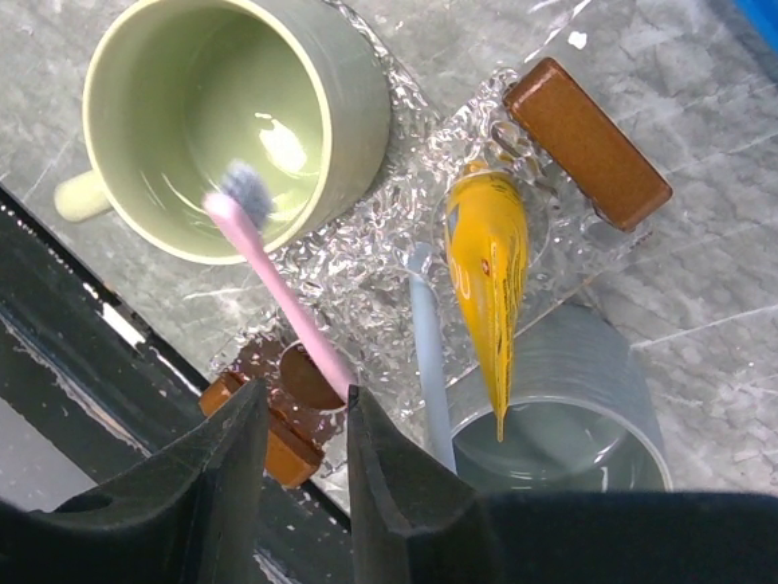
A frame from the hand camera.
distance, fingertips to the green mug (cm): 18.0
